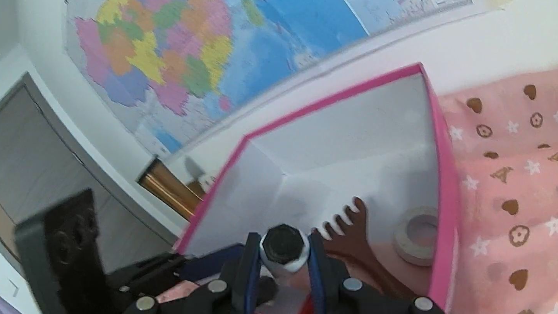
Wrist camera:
If you set aside whichever of the black cap at <283, 244> and the brown comb is farther from the camera, is the black cap at <283, 244> what remains? -> Yes.
In a nearest-first ordering of the brown comb and the black cap at <283, 244> by distance from the camera, would placing the black cap at <283, 244> first be correct or wrong? -> Correct.
Pushing the tape roll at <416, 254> from its right side in the image, would it travel toward the middle or the edge of the photo? -> The middle.
Which sideways nudge to the tape roll is the risky one with the black cap at <283, 244> nearby, right or left from the camera's view? -> Left.
